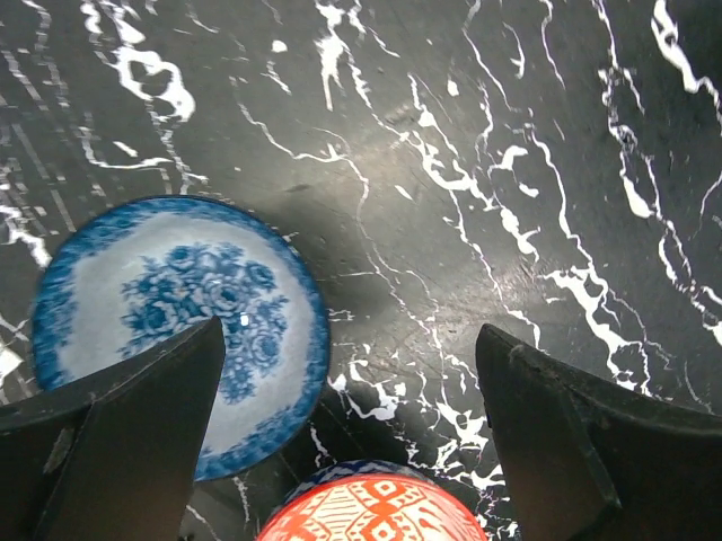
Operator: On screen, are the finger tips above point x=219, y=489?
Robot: Yes.
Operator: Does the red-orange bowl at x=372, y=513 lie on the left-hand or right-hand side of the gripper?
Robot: The answer is right.
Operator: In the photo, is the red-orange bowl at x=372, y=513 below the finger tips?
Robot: Yes.
